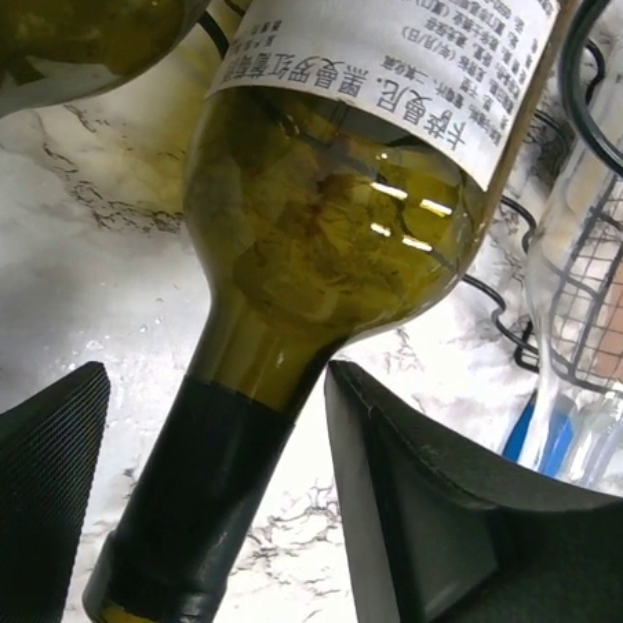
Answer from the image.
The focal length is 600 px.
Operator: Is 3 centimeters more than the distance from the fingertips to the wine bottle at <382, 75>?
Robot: no
